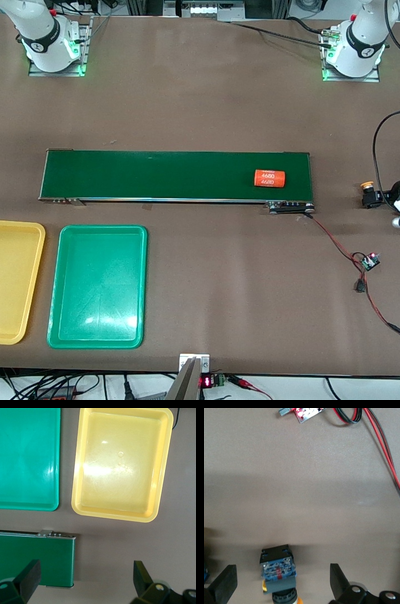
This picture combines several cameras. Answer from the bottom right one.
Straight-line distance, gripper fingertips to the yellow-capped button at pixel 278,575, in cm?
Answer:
around 1.0 cm
